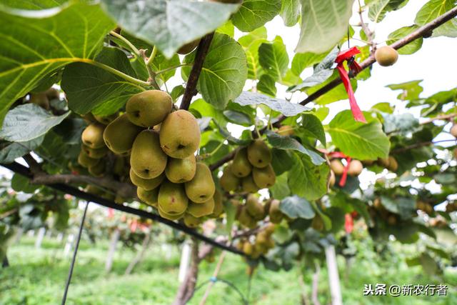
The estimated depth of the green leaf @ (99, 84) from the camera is 0.473 meters.
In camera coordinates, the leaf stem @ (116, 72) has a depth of 0.447 meters.
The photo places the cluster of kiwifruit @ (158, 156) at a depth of 0.468 meters.
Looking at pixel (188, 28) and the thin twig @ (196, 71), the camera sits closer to pixel (188, 28).
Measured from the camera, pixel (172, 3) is 0.319 meters away.
